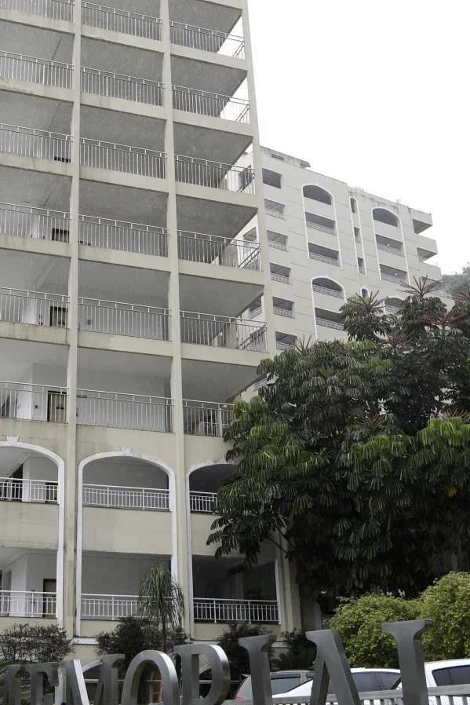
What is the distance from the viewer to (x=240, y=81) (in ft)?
125

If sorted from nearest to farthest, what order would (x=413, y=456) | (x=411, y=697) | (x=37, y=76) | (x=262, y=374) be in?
(x=411, y=697) → (x=413, y=456) → (x=262, y=374) → (x=37, y=76)

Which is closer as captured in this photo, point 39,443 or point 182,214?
point 39,443

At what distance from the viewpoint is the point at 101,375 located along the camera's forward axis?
3385 centimetres

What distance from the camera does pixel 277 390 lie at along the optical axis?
97.0 ft

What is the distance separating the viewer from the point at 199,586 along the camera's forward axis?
3689 centimetres

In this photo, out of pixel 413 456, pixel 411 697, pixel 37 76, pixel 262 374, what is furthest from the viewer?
pixel 37 76

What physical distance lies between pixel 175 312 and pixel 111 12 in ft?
42.3

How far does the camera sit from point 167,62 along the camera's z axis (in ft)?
117

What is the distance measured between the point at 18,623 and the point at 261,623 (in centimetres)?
749

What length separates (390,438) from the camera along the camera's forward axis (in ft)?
85.1

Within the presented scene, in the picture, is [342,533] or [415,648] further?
[342,533]

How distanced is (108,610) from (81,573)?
1758 millimetres

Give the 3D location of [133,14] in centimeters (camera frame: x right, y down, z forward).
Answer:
(-386, -1291, 3637)

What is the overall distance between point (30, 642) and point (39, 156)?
18069 millimetres

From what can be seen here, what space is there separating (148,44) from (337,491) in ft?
60.7

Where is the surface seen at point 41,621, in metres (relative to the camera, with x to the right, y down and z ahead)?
(-5.39, 7.44, 27.23)

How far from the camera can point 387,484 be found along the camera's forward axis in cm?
2568

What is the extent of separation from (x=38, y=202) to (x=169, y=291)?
6308mm

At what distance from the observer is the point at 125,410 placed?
33418mm

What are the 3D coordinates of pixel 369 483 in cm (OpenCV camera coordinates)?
(350, 340, 2583)

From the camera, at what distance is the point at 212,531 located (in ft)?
98.9

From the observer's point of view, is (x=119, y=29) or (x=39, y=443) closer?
(x=39, y=443)
